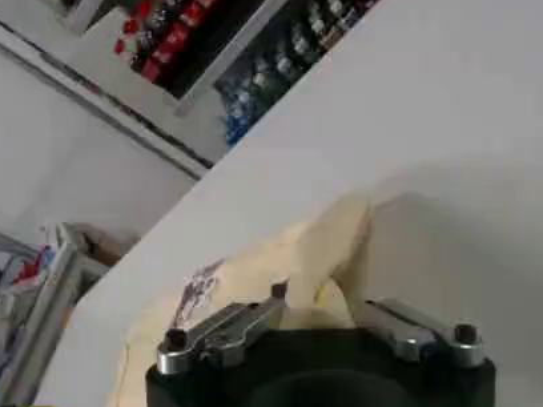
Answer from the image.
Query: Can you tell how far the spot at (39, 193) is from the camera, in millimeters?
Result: Roughly 2530 millimeters.
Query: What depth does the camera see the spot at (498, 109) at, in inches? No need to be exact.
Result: Roughly 9 inches.
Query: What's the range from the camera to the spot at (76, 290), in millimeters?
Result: It's roughly 1315 millimeters from the lens.
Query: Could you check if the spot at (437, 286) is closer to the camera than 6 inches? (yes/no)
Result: No.
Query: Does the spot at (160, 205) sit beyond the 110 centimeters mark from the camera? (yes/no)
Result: Yes.
